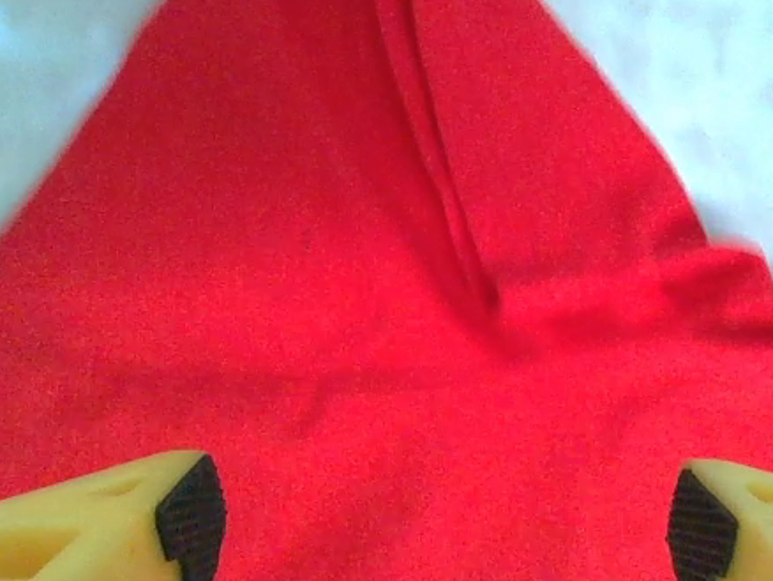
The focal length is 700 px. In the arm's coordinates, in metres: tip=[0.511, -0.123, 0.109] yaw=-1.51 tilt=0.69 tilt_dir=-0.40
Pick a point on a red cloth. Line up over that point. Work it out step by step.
Red cloth: at (359, 248)
Where the gripper would land: (326, 422)
Offset right in the image ≈ 0.007 m
Offset up in the image ≈ 0.044 m
Image right, in the arm's axes = (cos(yaw), sin(yaw)) = (cos(-1.51), sin(-1.51)) = (0.061, -0.998)
Image up, in the arm's axes = (-sin(yaw), cos(yaw)) = (0.998, 0.061)
Move = offset right × image right + offset up × image up = 0.007 × (0.061, -0.998) + 0.044 × (0.998, 0.061) = (0.044, -0.004) m
New position = tip + move = (0.511, -0.123) + (0.044, -0.004) = (0.555, -0.127) m
Distance to move = √(0.044² + (-0.004)²) = 0.044 m
Lined up already (within 0.02 m)? 0.044 ≥ 0.02, so no
